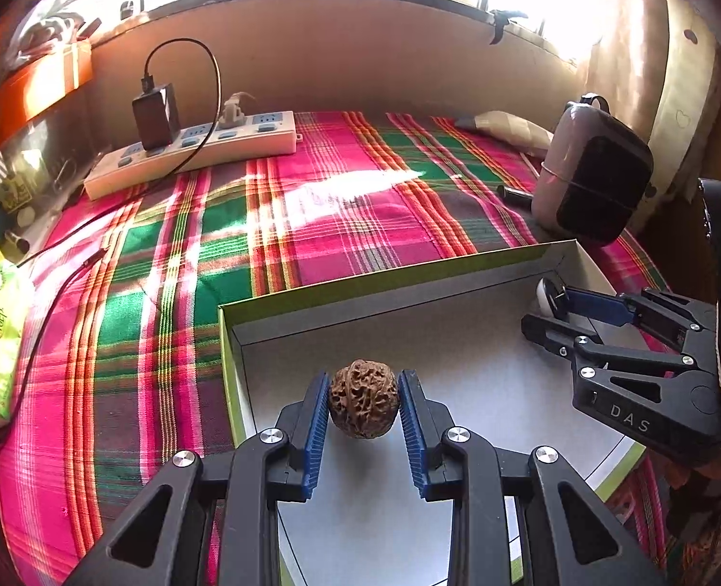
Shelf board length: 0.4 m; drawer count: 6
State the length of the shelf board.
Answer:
The shelf board is 0.4 m long.
Would you say the green-edged box lid at (343,292) lies more than 7.5 centimetres from where the camera is?
Answer:
yes
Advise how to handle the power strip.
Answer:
Keep it dry and avoid tugging the cable.
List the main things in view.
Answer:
Walnut, two grippers, shallow box, plaid cloth, power strip, black adapter, cables
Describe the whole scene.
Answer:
A black gripper with blue finger pads holds a brown, wrinkled walnut over a shallow white box with green edges. The box sits on a bright plaid cloth, and another black gripper marked DAS reaches in from the right. A white power strip with a black adapter plugged in lies near the wall behind.
Farther one, the point at (392,516) or the point at (418,124)?
Answer:
The point at (418,124) is further.
